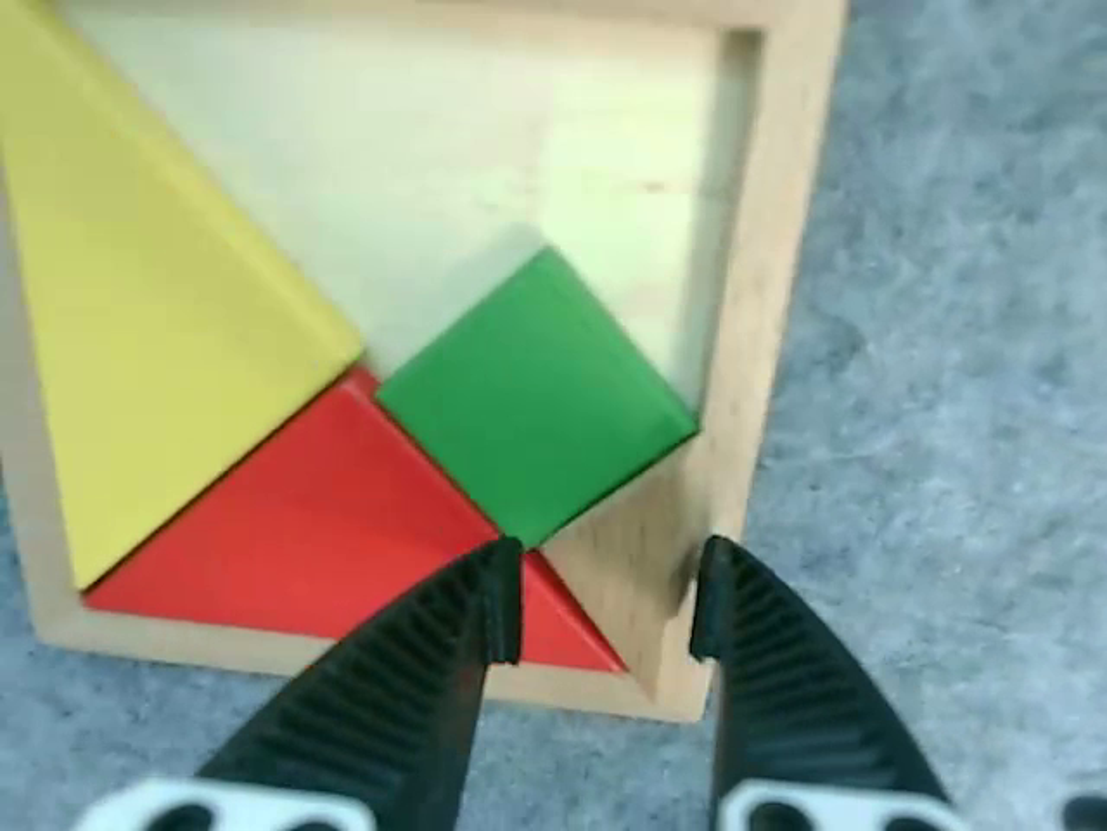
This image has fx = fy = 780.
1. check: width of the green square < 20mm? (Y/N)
N
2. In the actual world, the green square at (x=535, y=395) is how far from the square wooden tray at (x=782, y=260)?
A string stretched from the green square to the square wooden tray would measure 40mm.
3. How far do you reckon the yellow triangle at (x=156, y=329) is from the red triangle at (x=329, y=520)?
Going straight from the yellow triangle at (x=156, y=329) to the red triangle at (x=329, y=520) covers 38mm.
